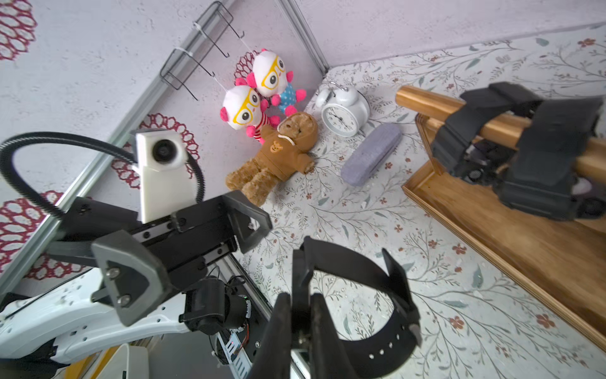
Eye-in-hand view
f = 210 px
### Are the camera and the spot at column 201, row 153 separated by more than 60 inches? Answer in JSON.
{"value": false}

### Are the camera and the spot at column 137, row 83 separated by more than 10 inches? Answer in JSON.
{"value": true}

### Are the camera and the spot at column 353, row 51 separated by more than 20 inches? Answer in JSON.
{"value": true}

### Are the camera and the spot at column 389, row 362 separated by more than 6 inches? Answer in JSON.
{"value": false}

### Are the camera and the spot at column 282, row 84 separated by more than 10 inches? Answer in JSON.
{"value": true}

